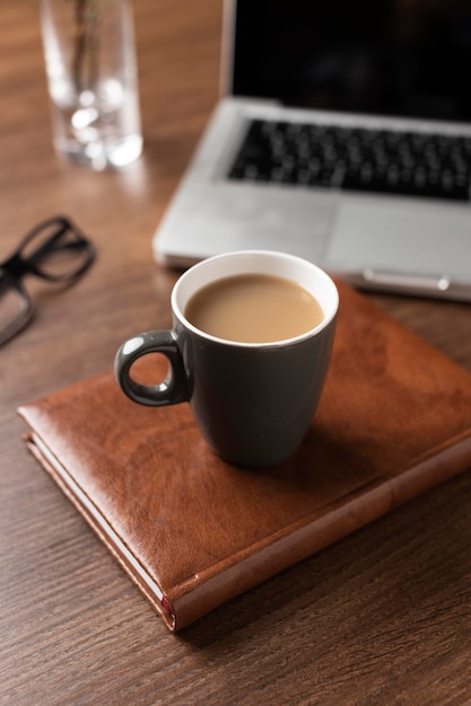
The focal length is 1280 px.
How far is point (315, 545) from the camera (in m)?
0.665
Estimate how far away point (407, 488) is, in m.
0.690
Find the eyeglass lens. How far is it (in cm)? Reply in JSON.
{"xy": [57, 250], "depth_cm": 90.1}
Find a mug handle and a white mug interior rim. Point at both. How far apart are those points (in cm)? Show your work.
Mug handle: at (163, 388), depth ~ 68.0 cm
White mug interior rim: at (256, 266), depth ~ 69.6 cm
Offset across the image ~ 8.3 cm
Depth offset = 69.6 - 68.0 = 1.6 cm
Distance = sqrt(offset across the image**2 + depth offset**2) = sqrt(8.3**2 + 1.6**2) = 8.5 cm
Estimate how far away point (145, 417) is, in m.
0.723
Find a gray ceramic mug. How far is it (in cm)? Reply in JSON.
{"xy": [235, 372], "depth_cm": 64.4}
